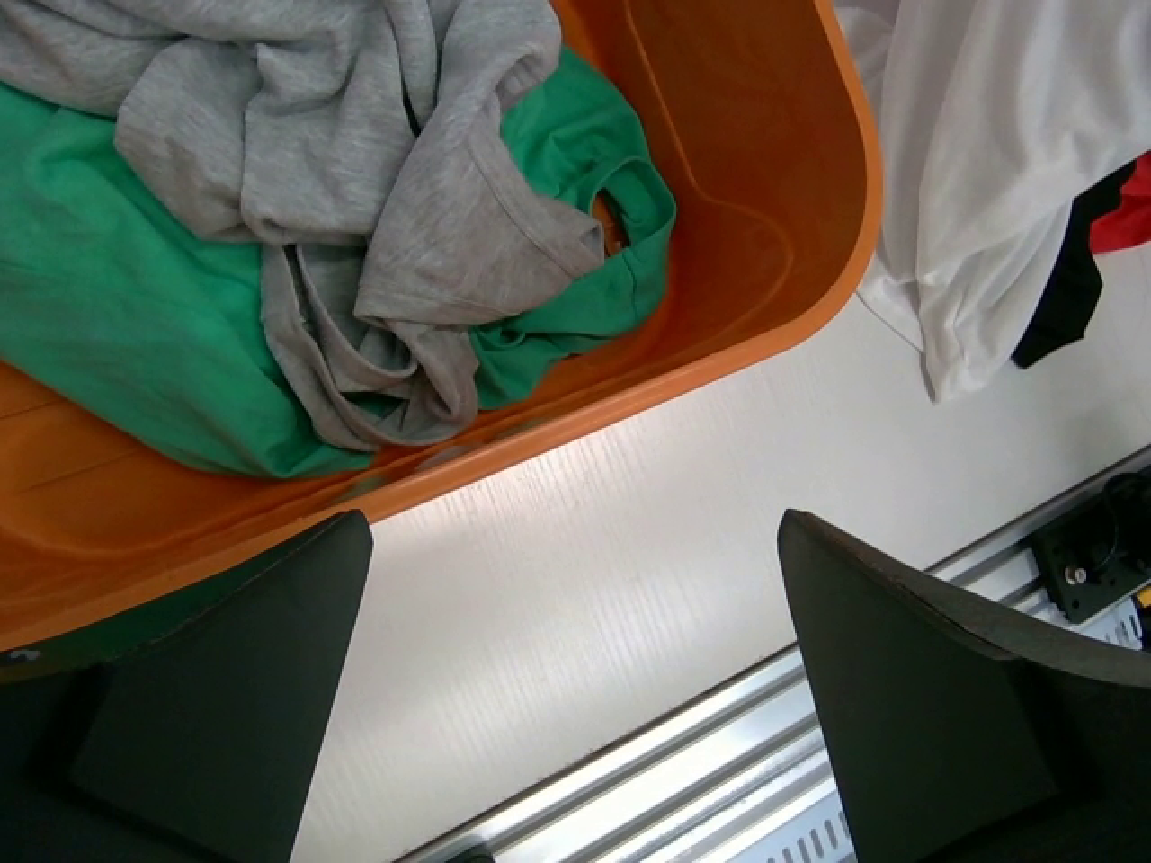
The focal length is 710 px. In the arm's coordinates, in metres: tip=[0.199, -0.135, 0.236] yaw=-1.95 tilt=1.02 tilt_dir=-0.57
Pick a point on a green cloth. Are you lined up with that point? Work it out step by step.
Green cloth: pixel (130, 315)
Going straight down, the gripper lands at: (450, 519)
Offset right in the picture: about -0.128 m
Offset up in the picture: about 0.075 m
Picture right, in the arm's axes = (cos(yaw), sin(yaw)) = (cos(-1.95), sin(-1.95)) = (-0.370, -0.929)
Picture up, in the arm's axes = (-sin(yaw), cos(yaw)) = (0.929, -0.370)
Move = offset right * picture right + offset up * picture up = -0.128 * (-0.370, -0.929) + 0.075 * (0.929, -0.370) = (0.117, 0.091) m
Target = tip + move = (0.199, -0.135) + (0.117, 0.091) = (0.316, -0.044) m
Distance to move = sqrt(0.117^2 + 0.091^2) = 0.148 m
Lined up (within 0.02 m)? 0.148 >= 0.02, so no
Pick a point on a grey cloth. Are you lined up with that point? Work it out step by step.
Grey cloth: pixel (326, 130)
Going straight down, the gripper lands at: (450, 519)
Offset right in the picture: about -0.059 m
Offset up in the picture: about 0.134 m
Picture right, in the arm's axes = (cos(yaw), sin(yaw)) = (cos(-1.95), sin(-1.95)) = (-0.370, -0.929)
Picture up, in the arm's axes = (-sin(yaw), cos(yaw)) = (0.929, -0.370)
Move = offset right * picture right + offset up * picture up = -0.059 * (-0.370, -0.929) + 0.134 * (0.929, -0.370) = (0.146, 0.005) m
Target = tip + move = (0.199, -0.135) + (0.146, 0.005) = (0.345, -0.130) m
Distance to move = sqrt(0.146^2 + 0.005^2) = 0.146 m
Lined up (within 0.02 m)? 0.146 >= 0.02, so no
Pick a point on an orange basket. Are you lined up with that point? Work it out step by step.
Orange basket: pixel (745, 90)
Going straight down, the gripper lands at: (450, 519)
Offset right in the picture: about 0.111 m
Offset up in the picture: about 0.185 m
Picture right, in the arm's axes = (cos(yaw), sin(yaw)) = (cos(-1.95), sin(-1.95)) = (-0.370, -0.929)
Picture up, in the arm's axes = (-sin(yaw), cos(yaw)) = (0.929, -0.370)
Move = offset right * picture right + offset up * picture up = 0.111 * (-0.370, -0.929) + 0.185 * (0.929, -0.370) = (0.131, -0.172) m
Target = tip + move = (0.199, -0.135) + (0.131, -0.172) = (0.330, -0.307) m
Distance to move = sqrt(0.131^2 + (-0.172)^2) = 0.216 m
Lined up (within 0.02 m)? 0.216 >= 0.02, so no
